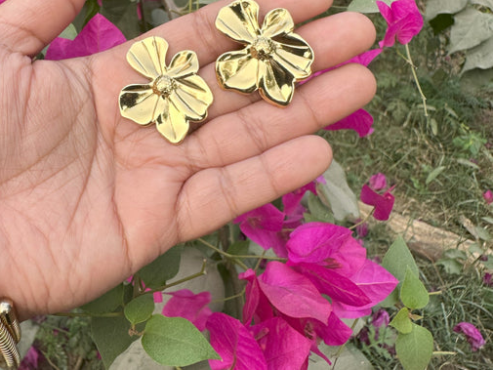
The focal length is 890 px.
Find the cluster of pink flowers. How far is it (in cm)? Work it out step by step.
Location: (290, 291)
Edge pixels: (212, 346), (360, 246)
Size in pixels = √((360 − 212)² + (346 − 246)²) = 179 px
Physical size ≈ 6.4 cm
Distance = focal length × physical size / size in pixels = 890 × 6.4 / 179 = 31.8 cm
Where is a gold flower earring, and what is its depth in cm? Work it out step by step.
Location: (263, 53)
Edge pixels: (228, 5), (292, 97)
Size in pixels = √((292 − 228)² + (97 − 5)²) = 112 px
Physical size ≈ 4.7 cm
Distance = focal length × physical size / size in pixels = 890 × 4.7 / 112 = 37.3 cm
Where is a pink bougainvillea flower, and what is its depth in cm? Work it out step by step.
Location: (87, 40)
Edge pixels: (45, 56), (118, 28)
Size in pixels = √((118 − 45)² + (56 − 28)²) = 78 px
Physical size ≈ 3.1 cm
Distance = focal length × physical size / size in pixels = 890 × 3.1 / 78 = 35.4 cm
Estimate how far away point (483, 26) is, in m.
0.474
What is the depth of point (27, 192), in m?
0.341
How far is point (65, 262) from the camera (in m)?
0.330
